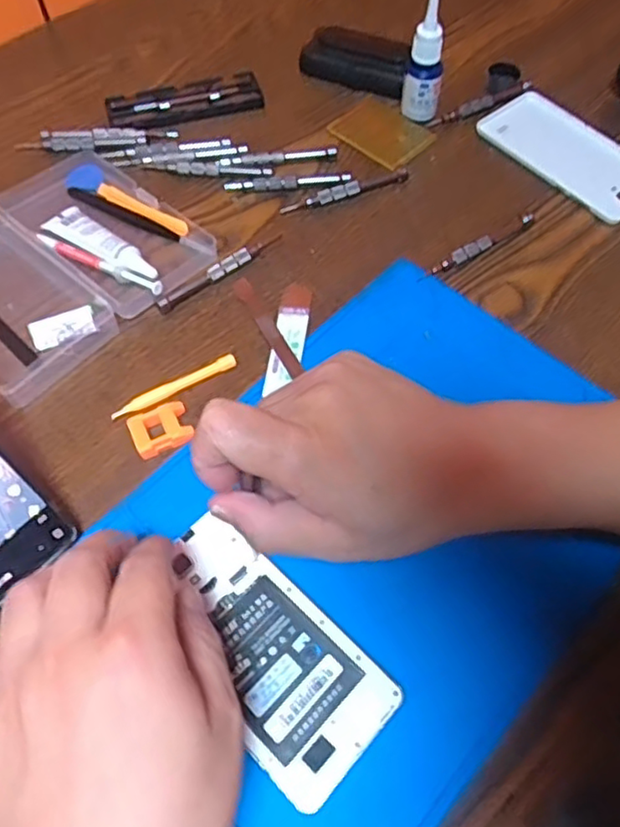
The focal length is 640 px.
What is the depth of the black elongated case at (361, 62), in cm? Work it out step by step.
Opposite edges: (302, 47), (405, 72)
Real span parallel to the image plane: about 9.1 cm
Span in the image = sqrt((405 - 302)^2 + (72 - 47)^2) = 106 px
Distance from the camera = focal length * real span / span in the image = 640 * 9.1 / 106 = 54.9 cm
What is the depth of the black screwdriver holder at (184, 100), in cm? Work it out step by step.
Opposite edges: (107, 117), (261, 88)
Real span parallel to the image plane: about 13.1 cm
Span in the image = sqrt((261 - 107)^2 + (117 - 88)^2) = 157 px
Distance from the camera = focal length * real span / span in the image = 640 * 13.1 / 157 = 53.4 cm
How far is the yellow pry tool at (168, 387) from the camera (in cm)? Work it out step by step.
Opposite edges: (111, 418), (235, 357)
Real span parallel to the image plane: about 8.6 cm
Span in the image = sqrt((235 - 111)^2 + (418 - 357)^2) = 138 px
Distance from the camera = focal length * real span / span in the image = 640 * 8.6 / 138 = 39.9 cm
